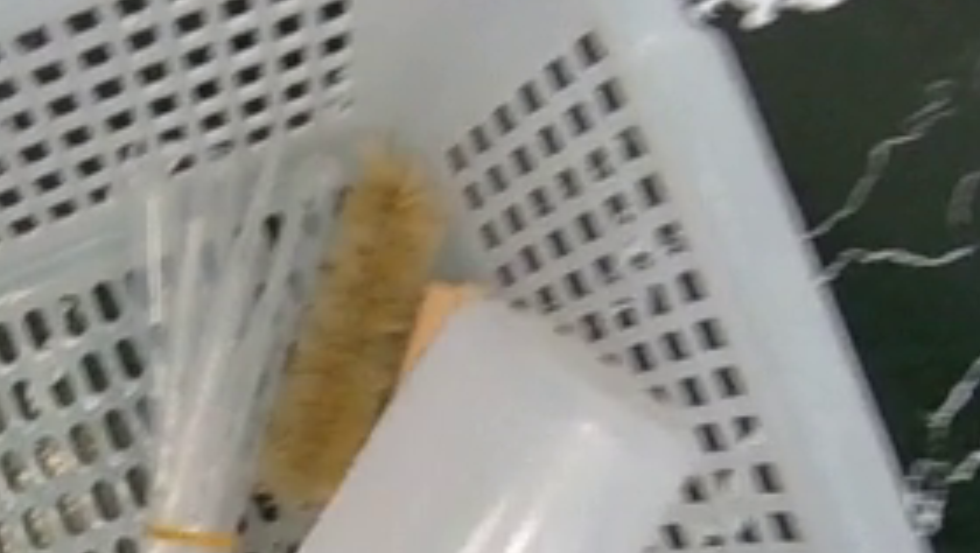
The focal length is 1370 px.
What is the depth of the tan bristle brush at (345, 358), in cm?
34.2
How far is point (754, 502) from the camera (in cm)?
27.6
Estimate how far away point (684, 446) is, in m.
0.282
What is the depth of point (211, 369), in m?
0.356
